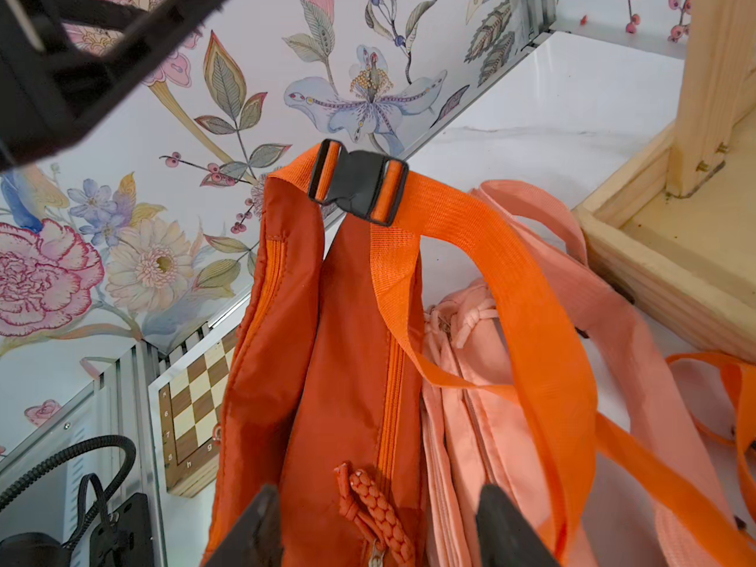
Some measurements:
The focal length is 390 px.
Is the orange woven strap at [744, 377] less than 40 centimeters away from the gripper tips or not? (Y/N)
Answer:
Y
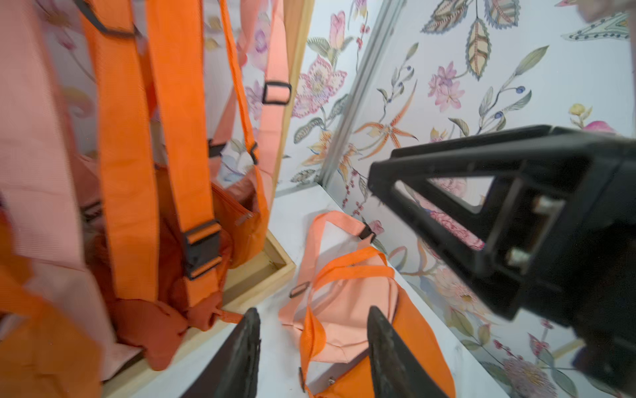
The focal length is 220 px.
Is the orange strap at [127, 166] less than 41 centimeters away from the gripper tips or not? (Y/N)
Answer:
Y
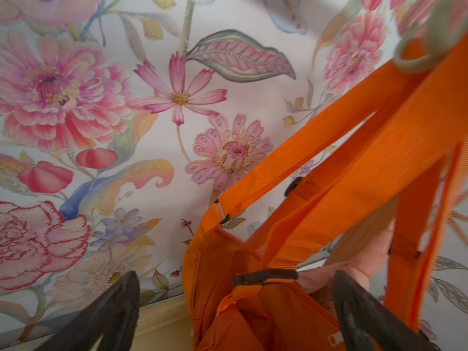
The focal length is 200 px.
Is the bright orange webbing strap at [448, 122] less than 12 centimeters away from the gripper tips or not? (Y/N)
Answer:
N
